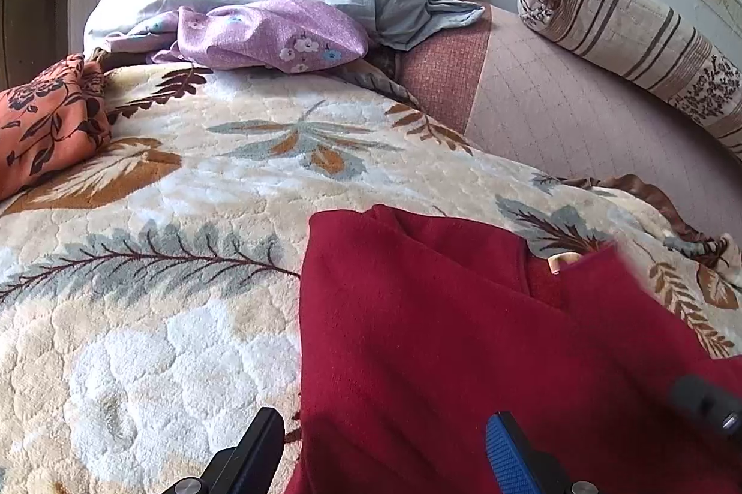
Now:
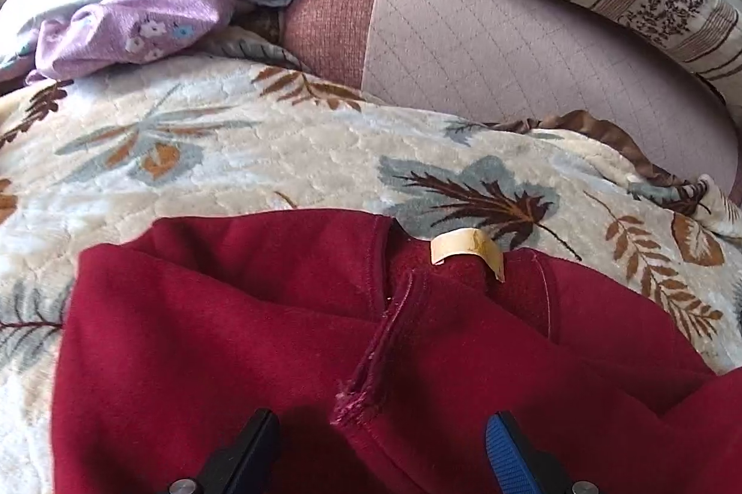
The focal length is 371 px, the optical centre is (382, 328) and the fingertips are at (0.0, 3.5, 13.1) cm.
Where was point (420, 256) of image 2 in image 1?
[544, 267]
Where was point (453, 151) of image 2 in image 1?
[544, 199]
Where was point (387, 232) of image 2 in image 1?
[524, 248]
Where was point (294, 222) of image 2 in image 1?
[469, 229]
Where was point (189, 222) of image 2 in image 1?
[396, 212]
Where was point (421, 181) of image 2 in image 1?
[527, 218]
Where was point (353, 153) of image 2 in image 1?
[476, 188]
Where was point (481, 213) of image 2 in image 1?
[568, 246]
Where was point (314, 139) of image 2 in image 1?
[446, 172]
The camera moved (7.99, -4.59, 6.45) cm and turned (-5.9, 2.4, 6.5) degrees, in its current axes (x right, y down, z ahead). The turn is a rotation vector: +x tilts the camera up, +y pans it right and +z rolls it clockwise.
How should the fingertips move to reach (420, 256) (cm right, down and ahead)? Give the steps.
Same point in image 1: (544, 267)
Lens distortion: too large to triangulate
Estimated depth ~ 17.9 cm
Right of the camera = (x - centre x) * depth / focal length = (420 - 382) * 17.9 / 371 = 1.8 cm
Down from the camera = (y - centre y) * depth / focal length = (256 - 328) * 17.9 / 371 = -3.5 cm
Offset = (right, down, depth) - fingertips = (1.8, -3.5, 17.9) - (0.0, 3.5, 13.1) = (1.8, -7.0, 4.8) cm
Between the fingers? no
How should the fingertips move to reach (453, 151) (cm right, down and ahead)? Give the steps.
Same point in image 1: (544, 199)
Lens distortion: too large to triangulate
Estimated depth ~ 27.5 cm
Right of the camera ~ 5.8 cm
Down from the camera ~ -14.4 cm
Offset = (right, down, depth) - fingertips = (5.8, -14.4, 27.5) - (0.0, 3.5, 13.1) = (5.8, -17.9, 14.4) cm
Between the fingers? no
